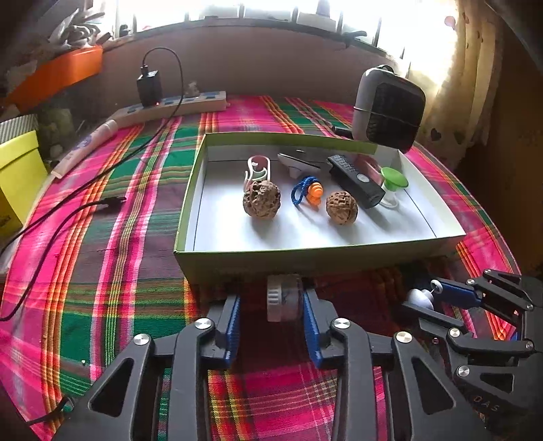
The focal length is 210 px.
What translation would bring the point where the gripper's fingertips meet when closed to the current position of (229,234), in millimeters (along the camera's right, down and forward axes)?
(-31, -32, 23)

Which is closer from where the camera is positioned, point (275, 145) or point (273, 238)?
point (273, 238)

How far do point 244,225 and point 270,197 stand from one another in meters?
0.031

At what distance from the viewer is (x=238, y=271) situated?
117 millimetres

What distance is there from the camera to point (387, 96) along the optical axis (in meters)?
0.216

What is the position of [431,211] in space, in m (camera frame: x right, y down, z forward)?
(0.177, -0.021, 0.181)

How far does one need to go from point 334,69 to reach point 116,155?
57.6 cm

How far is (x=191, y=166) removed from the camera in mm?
210

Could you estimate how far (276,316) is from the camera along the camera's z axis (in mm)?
108

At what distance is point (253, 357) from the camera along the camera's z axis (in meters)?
0.102

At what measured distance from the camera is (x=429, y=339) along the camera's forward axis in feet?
0.287

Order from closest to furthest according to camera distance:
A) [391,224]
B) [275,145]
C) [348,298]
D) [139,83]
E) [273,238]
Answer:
[348,298] < [273,238] < [391,224] < [275,145] < [139,83]

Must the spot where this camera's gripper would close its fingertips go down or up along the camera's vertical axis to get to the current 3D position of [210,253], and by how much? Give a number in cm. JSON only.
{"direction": "up", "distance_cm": 2.3}

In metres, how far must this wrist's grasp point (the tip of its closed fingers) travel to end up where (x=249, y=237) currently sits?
0.041

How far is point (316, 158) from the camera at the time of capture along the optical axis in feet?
0.733

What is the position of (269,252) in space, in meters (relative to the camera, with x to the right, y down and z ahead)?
(-0.001, 0.011, 0.106)

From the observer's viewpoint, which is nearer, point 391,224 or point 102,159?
point 391,224

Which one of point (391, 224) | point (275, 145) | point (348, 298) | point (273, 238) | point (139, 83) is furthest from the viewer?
point (139, 83)

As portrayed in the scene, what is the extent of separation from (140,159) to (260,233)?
0.637 feet

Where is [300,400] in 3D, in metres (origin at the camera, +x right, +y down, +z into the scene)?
(0.016, 0.094, 0.087)

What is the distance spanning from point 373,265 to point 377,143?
22.9 centimetres

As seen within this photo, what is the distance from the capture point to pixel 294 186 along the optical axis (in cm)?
19.8

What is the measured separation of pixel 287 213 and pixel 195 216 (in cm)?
7.4

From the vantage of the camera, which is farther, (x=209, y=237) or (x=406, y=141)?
(x=406, y=141)

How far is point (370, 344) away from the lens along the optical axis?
6.5cm

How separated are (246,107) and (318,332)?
0.415 metres

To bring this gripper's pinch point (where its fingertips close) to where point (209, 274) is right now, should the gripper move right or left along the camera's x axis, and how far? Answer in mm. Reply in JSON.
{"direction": "left", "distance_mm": 36}
